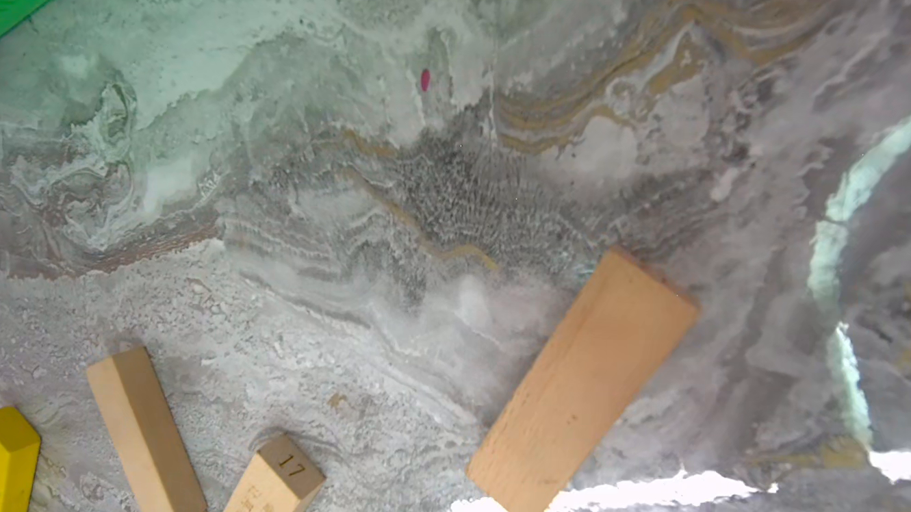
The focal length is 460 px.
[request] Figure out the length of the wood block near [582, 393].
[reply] 2.9 in
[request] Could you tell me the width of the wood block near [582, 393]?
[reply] 1.0 in
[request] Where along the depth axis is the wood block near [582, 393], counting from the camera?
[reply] 4.6 in
